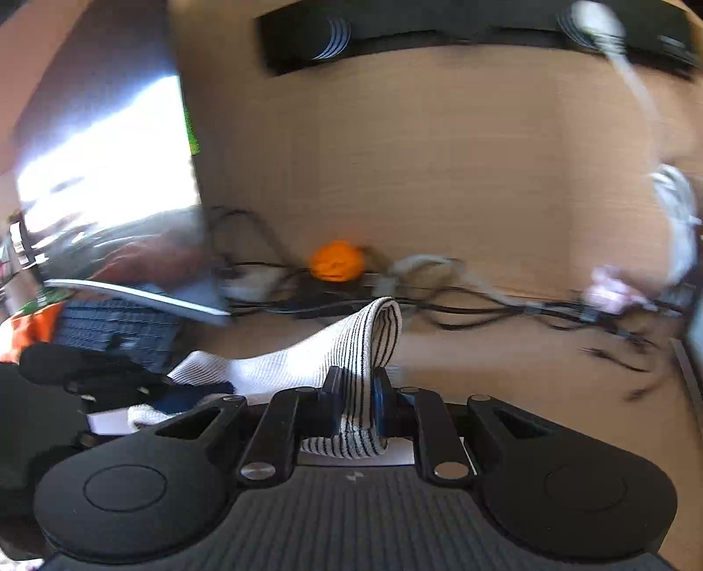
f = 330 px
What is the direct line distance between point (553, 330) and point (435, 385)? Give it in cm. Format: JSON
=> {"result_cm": 14.7}
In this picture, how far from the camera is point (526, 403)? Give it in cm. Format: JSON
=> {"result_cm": 25.0}
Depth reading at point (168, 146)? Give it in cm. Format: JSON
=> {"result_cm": 20.9}
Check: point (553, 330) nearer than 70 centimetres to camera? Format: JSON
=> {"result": true}
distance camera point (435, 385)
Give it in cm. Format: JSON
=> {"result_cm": 29.0}
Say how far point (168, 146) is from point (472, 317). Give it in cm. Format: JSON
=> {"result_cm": 34.3}
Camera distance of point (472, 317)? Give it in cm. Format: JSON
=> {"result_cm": 34.8}
